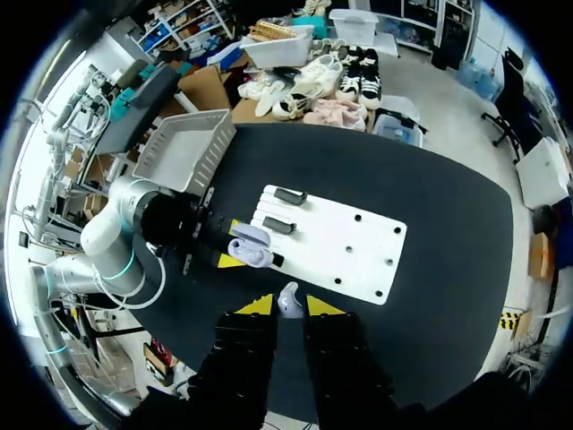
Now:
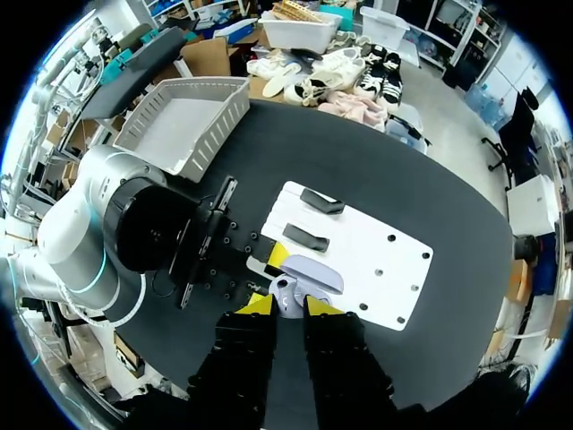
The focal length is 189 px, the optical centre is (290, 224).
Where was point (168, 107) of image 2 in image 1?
[173, 139]
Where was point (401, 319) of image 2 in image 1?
[379, 293]
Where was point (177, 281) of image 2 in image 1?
[180, 254]
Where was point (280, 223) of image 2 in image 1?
[261, 217]
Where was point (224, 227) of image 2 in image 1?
[206, 215]
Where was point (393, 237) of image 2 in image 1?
[359, 217]
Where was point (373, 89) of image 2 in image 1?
[352, 89]
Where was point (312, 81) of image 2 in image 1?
[293, 96]
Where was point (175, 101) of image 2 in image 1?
[178, 134]
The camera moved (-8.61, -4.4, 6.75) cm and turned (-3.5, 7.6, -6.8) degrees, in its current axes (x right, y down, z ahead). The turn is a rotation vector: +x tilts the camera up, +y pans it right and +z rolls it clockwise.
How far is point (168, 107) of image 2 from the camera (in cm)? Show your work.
In image 1: (173, 139)
Lens distortion: too large to triangulate
Depth: about 40.5 cm
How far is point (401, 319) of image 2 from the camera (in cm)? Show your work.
In image 1: (379, 293)
Lens distortion: too large to triangulate
Depth: about 25.6 cm
